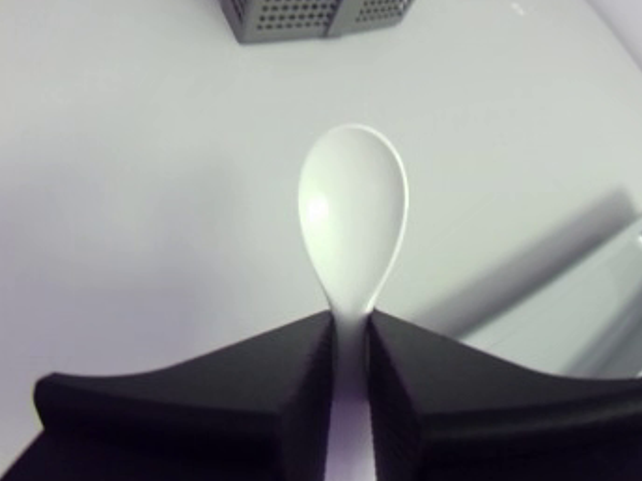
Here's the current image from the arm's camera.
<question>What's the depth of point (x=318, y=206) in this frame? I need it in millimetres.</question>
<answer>Its depth is about 109 millimetres.</answer>
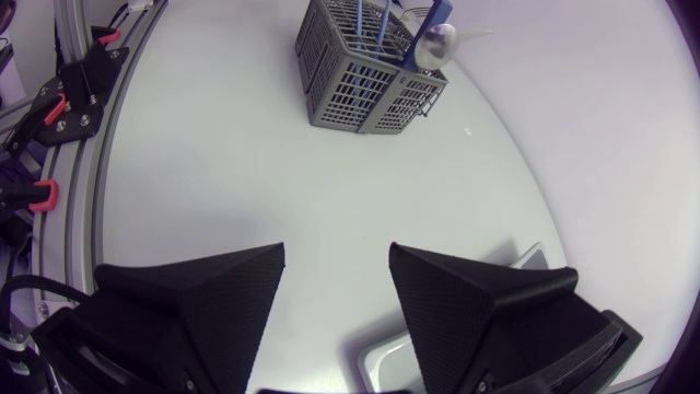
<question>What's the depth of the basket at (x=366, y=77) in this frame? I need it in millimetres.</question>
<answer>Its depth is about 244 millimetres.</answer>
